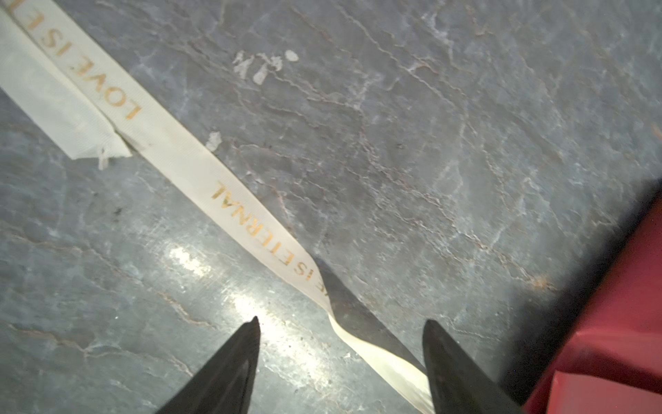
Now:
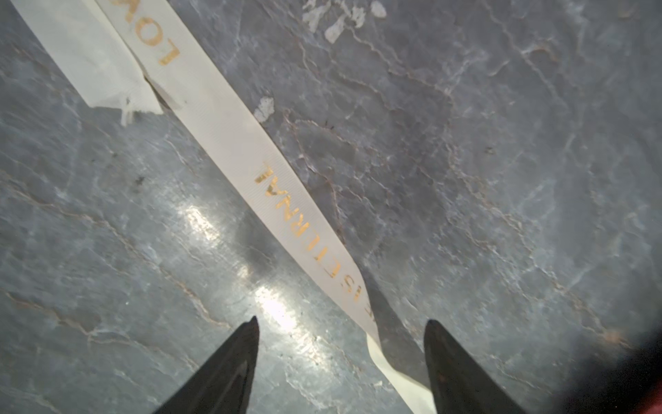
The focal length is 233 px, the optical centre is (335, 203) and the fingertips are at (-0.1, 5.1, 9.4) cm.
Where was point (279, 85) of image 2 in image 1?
[223, 121]
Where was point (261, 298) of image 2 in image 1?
[232, 295]
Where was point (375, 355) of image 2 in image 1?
[338, 330]
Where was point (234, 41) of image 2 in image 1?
[183, 94]
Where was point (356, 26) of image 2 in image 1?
[276, 69]
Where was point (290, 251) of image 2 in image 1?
[251, 250]
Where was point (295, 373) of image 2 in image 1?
[272, 357]
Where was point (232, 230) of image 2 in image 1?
[200, 241]
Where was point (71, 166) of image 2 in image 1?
[60, 208]
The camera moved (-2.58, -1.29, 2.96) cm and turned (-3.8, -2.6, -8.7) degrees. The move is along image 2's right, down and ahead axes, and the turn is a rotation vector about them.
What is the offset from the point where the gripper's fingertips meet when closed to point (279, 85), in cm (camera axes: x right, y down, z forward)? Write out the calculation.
Same point in image 1: (223, 121)
Lens distortion: small
Corrected for the turn = (223, 121) rotated by (3.8, 2.6, 8.7) degrees = (248, 90)
Shift in x = 248 - 279 = -31 px
Pixels from centre = 248 - 335 = -87 px
Depth = (focal length × move right - pixels from centre × move ahead) / shift = (233 × (-2.58) - (-87) × 2.96) / (-31) = (-601.14 - (-257.52)) / (-31) = -343.62 / (-31) = 11.1 cm
Right of the camera ≈ -2.7 cm
Down from the camera ≈ -5.3 cm
Offset = (right, down, depth) - fingertips = (-2.7, -5.3, 11.1) - (-0.1, 5.1, 9.4) = (-2.6, -10.4, 1.7) cm
Between the fingers? no
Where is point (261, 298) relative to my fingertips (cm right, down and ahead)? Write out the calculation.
Same point in image 1: (232, 295)
Lens distortion: small
Corrected for the turn = (232, 295) rotated by (3.8, 2.6, 8.7) degrees = (235, 261)
Shift in y = 261 - 298 = -37 px
Pixels from centre = 261 - 203 = 58 px
Depth = (focal length × move down - pixels from centre × move ahead) / shift = (233 × (-1.29) - 58 × 2.96) / (-37) = (-300.57 - 171.68) / (-37) = -472.25 / (-37) = 12.8 cm
Right of the camera ≈ -4.1 cm
Down from the camera ≈ 4.9 cm
Offset = (right, down, depth) - fingertips = (-4.1, 4.9, 12.8) - (-0.1, 5.1, 9.4) = (-4.0, -0.2, 3.4) cm
Between the fingers? no
